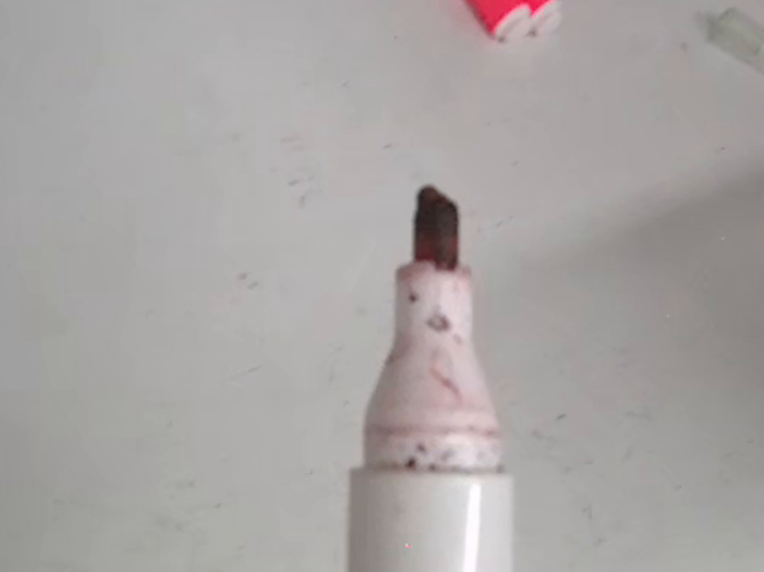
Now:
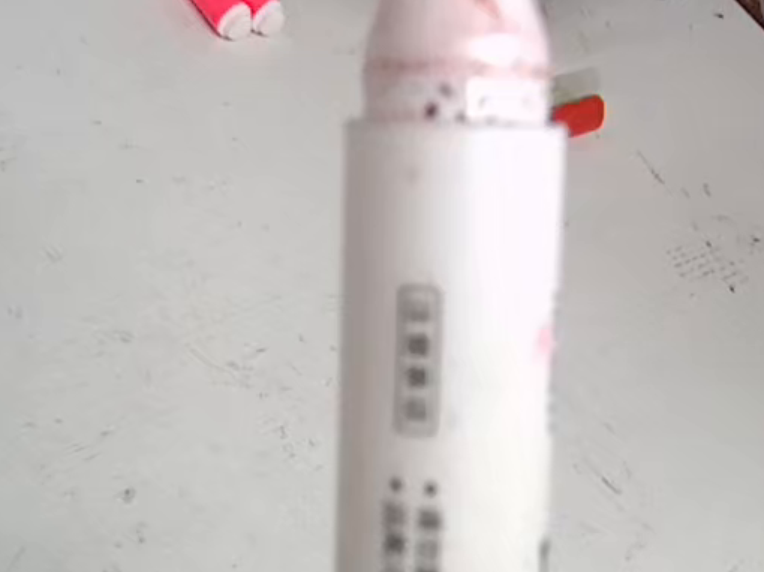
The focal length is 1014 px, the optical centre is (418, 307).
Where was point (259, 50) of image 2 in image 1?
[535, 52]
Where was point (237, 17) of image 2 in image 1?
[517, 19]
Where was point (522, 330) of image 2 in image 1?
moved
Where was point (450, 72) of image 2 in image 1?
moved
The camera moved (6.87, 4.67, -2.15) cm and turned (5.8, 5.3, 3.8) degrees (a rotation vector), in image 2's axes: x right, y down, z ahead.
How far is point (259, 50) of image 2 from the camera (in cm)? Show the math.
In image 1: (535, 52)
Lens distortion: small, but non-square pixels can throw off triangulation
Depth by eye ≈ 41.8 cm
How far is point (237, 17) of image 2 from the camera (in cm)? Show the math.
In image 1: (517, 19)
Lens distortion: small, but non-square pixels can throw off triangulation
Depth by eye ≈ 41.0 cm
